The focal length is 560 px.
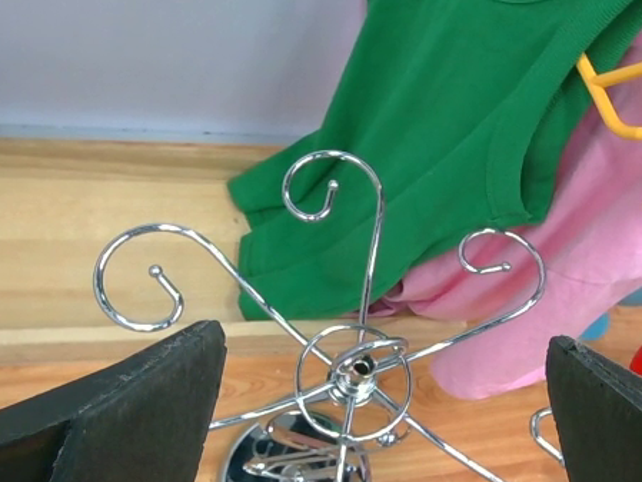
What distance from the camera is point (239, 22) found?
0.625 metres

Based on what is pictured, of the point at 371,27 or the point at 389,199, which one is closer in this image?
the point at 389,199

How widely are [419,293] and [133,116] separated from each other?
0.434 meters

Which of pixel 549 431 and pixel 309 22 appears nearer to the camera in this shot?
pixel 549 431

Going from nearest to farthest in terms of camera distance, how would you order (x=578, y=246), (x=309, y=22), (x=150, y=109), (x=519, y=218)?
(x=578, y=246) < (x=519, y=218) < (x=309, y=22) < (x=150, y=109)

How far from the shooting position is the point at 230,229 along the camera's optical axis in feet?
2.194

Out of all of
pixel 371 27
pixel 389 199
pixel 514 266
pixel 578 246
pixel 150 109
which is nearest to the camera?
pixel 578 246

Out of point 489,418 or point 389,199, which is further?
point 489,418

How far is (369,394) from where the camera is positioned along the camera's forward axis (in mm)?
262

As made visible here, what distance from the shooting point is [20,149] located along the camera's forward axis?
25.87 inches

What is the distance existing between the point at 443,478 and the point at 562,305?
290 mm

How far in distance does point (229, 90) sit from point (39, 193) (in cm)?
24.3

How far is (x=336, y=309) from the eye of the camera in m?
0.517

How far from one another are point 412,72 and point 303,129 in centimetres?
33.2

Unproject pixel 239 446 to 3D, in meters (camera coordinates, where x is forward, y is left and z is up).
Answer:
(0.528, 0.076, -0.195)

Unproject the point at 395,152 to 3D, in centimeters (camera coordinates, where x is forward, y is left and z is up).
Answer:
(48.5, -6.5, 7.6)

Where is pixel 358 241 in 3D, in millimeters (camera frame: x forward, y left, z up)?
(486, -33, 0)

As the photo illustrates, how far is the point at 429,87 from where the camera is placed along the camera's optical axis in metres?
0.431

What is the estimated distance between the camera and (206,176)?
0.698 meters

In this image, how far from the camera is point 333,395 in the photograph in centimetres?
26.5

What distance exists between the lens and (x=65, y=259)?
2.032ft

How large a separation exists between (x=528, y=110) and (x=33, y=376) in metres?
0.503

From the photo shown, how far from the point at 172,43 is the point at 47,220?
0.772 feet
